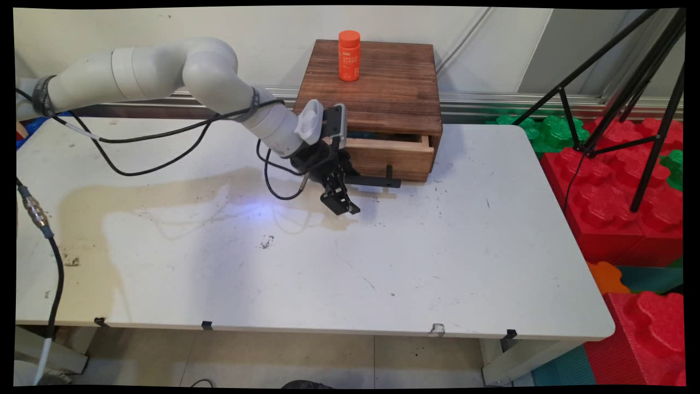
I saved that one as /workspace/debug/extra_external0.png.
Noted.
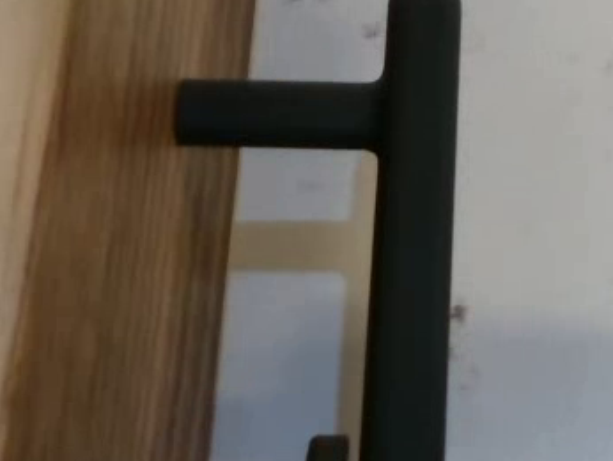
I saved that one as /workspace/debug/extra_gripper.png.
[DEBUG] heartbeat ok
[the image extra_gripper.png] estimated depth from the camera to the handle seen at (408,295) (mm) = 186
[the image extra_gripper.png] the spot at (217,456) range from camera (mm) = 255
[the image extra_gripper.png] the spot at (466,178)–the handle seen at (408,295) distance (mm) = 91
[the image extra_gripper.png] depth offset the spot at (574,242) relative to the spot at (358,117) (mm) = 56
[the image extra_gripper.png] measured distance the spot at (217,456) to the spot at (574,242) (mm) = 101
